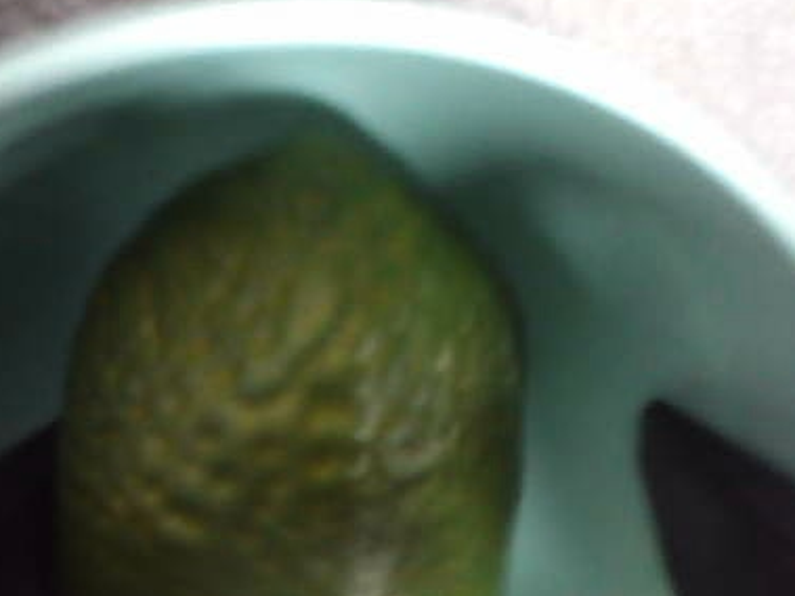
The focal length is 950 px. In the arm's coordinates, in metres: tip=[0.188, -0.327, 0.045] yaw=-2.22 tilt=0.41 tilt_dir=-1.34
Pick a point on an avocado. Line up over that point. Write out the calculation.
Avocado: at (286, 464)
Going straight down, the gripper lands at: (377, 433)
Error right in the image ≈ -0.019 m
Error up in the image ≈ 0.008 m (as if seen from straight overhead; perspective puts the point's pixel below the landing spot)
Image right, in the arm's axes = (cos(yaw), sin(yaw)) = (cos(-2.22), sin(-2.22)) = (-0.605, -0.797)
Image up, in the arm's axes = (-sin(yaw), cos(yaw)) = (0.797, -0.605)
Move = error right × image right + error up × image up = -0.019 × (-0.605, -0.797) + 0.008 × (0.797, -0.605) = (0.018, 0.010) m
Goal = tip + move = (0.188, -0.327) + (0.018, 0.010) = (0.206, -0.317) m
Length of the move = √(0.018² + 0.010²) = 0.021 m
Lined up before the move (within 0.02 m)? 0.021 ≥ 0.02, so no
